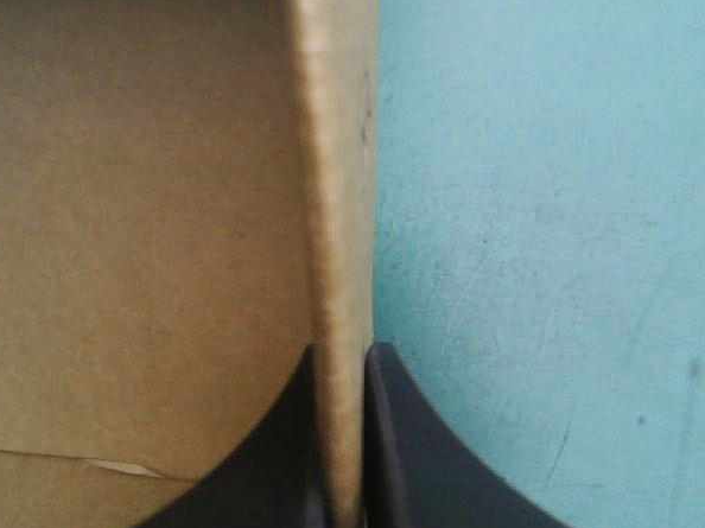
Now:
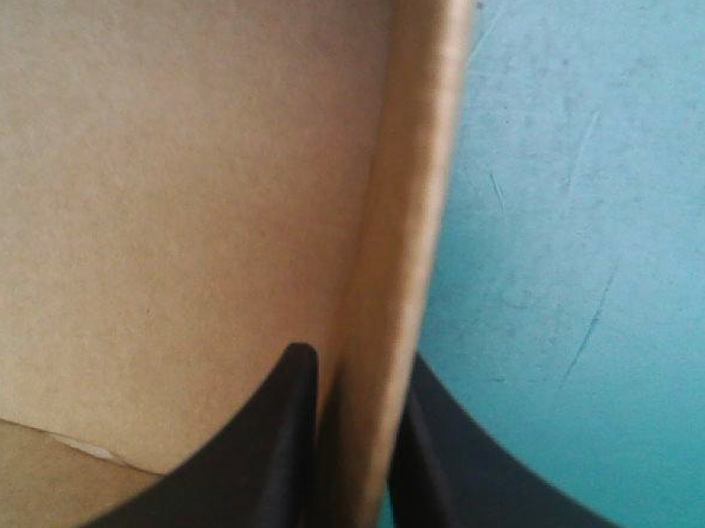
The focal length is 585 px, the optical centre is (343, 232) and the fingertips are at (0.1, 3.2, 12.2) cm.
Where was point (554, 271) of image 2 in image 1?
[537, 400]
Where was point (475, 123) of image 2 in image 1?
[483, 304]
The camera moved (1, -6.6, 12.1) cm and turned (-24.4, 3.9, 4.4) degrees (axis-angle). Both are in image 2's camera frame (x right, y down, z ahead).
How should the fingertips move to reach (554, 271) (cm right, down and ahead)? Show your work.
In image 1: (537, 400)
Lens distortion: small
Corrected for the turn = (537, 400) rotated by (24.4, -3.9, -4.4) degrees = (492, 132)
Parallax in y = 132 - 271 = -139 px
Pixels from centre = 132 - 232 = -100 px
Depth = (focal length * move down - pixels from centre * move ahead) / parallax = (585 * (-6.6) - (-100) * 12.1) / (-139) = (-3861 - (-1210)) / (-139) = -2651 / (-139) = 19.1 cm
Right of the camera = (x - centre x) * depth / focal length = (554 - 343) * 19.1 / 585 = 6.9 cm
Down from the camera = (y - centre y) * depth / focal length = (271 - 232) * 19.1 / 585 = 1.3 cm
From the fingertips = (right, down, depth) - fingertips = (6.9, 1.3, 19.1) - (0.1, 3.2, 12.2) = (6.8, -1.9, 6.9) cm
Would the fingertips close on that exact spot? no
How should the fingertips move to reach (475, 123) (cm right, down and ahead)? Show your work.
In image 1: (483, 304)
Lens distortion: small
Corrected for the turn = (483, 304) rotated by (24.4, -3.9, -4.4) degrees = (441, 40)
Parallax in y = 40 - 123 = -83 px
Pixels from centre = 40 - 232 = -192 px
Depth = (focal length * move down - pixels from centre * move ahead) / parallax = (585 * (-6.6) - (-192) * 12.1) / (-83) = (-3861 - (-2323.2)) / (-83) = -1537.8 / (-83) = 18.5 cm
Right of the camera = (x - centre x) * depth / focal length = (475 - 343) * 18.5 / 585 = 4.2 cm
Down from the camera = (y - centre y) * depth / focal length = (123 - 232) * 18.5 / 585 = -3.4 cm
From the fingertips = (right, down, depth) - fingertips = (4.2, -3.4, 18.5) - (0.1, 3.2, 12.2) = (4.1, -6.6, 6.3) cm
Would the fingertips close on that exact spot? no
